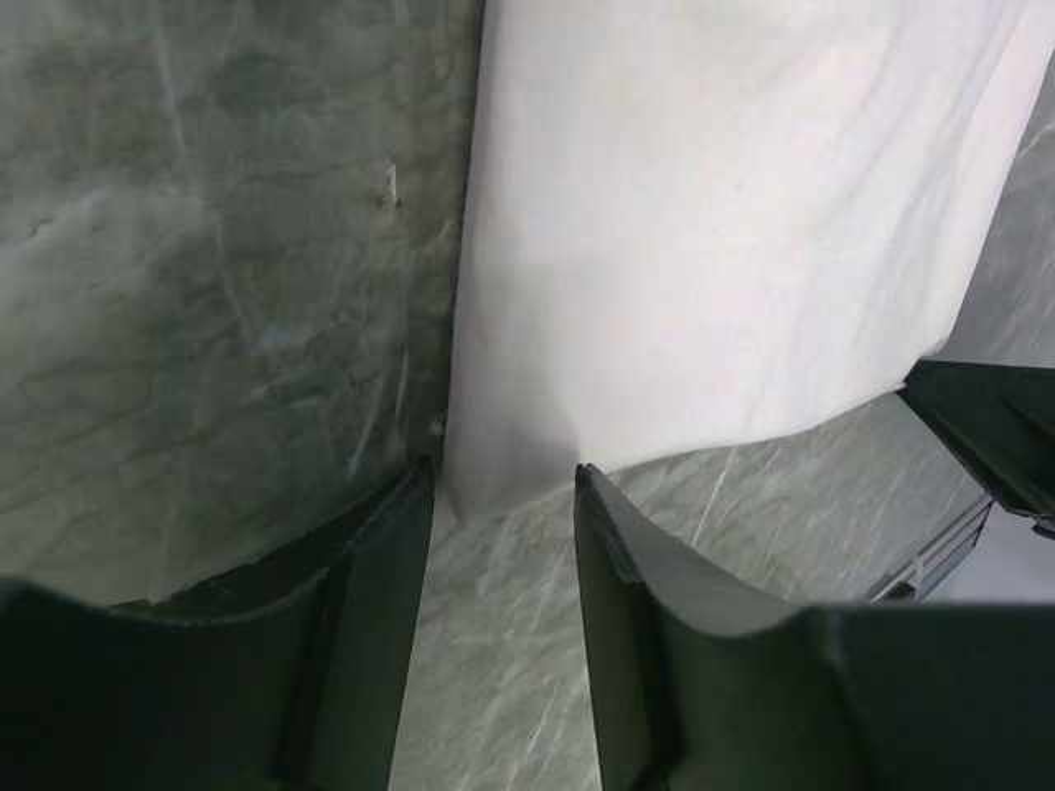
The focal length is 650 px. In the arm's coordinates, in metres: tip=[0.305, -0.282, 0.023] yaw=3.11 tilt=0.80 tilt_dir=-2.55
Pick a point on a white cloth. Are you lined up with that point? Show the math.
White cloth: pixel (734, 196)
Spot straight below the gripper: (485, 466)
Offset right in the image: about 0.075 m
Offset up in the image: about 0.056 m
Image right, in the arm's axes = (cos(yaw), sin(yaw)) = (cos(3.11), sin(3.11)) = (-1.000, 0.032)
Image up, in the arm's axes = (-sin(yaw), cos(yaw)) = (-0.032, -1.000)
Move = offset right * image right + offset up * image up = 0.075 * (-1.000, 0.032) + 0.056 * (-0.032, -1.000) = (-0.077, -0.054) m
Goal = tip + move = (0.305, -0.282) + (-0.077, -0.054) = (0.228, -0.336) m
Distance to move = sqrt((-0.077)^2 + (-0.054)^2) = 0.094 m
Lined up (within 0.02 m)? 0.094 >= 0.02, so no
